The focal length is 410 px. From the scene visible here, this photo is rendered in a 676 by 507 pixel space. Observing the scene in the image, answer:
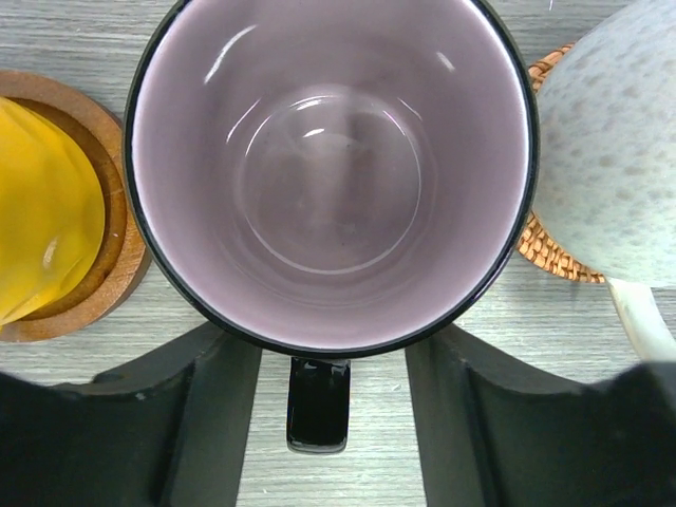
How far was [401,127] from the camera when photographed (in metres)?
0.135

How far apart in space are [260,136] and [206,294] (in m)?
0.064

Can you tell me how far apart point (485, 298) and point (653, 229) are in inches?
3.37

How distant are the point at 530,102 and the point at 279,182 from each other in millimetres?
82

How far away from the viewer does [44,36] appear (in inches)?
6.71

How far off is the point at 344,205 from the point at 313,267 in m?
0.024

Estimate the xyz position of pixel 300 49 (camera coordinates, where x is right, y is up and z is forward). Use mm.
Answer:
(-10, 55, 109)

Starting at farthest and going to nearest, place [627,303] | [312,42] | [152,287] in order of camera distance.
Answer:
[152,287], [627,303], [312,42]

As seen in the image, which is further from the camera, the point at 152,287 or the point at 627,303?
the point at 152,287

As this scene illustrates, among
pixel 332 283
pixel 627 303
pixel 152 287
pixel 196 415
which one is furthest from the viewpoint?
pixel 152 287

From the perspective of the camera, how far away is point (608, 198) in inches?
4.45

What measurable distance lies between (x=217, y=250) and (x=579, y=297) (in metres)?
0.165

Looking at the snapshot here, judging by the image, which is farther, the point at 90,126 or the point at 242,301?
the point at 90,126

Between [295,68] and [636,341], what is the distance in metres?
0.153

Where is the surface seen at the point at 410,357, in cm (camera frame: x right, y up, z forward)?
(2.3, -3.3, 13.2)

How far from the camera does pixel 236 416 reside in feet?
0.363

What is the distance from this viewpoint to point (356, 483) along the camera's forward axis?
19.1 centimetres

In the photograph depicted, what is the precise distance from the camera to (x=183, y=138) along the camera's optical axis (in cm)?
9.9

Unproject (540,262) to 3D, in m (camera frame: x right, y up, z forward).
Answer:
(0.089, -0.003, 0.181)

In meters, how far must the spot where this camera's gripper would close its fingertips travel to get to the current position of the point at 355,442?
0.081

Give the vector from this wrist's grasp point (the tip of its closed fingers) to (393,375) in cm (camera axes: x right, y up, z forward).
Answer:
(2.7, -3.8, 3.9)

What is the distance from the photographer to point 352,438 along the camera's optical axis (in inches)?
7.45

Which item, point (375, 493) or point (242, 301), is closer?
point (242, 301)

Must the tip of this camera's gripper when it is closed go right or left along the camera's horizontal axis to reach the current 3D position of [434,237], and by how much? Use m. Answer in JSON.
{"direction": "right", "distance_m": 0.030}

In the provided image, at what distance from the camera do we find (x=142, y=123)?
0.281 ft

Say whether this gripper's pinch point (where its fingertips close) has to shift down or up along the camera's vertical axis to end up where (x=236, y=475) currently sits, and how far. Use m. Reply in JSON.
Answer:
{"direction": "down", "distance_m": 0.043}

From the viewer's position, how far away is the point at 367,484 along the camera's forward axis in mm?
192
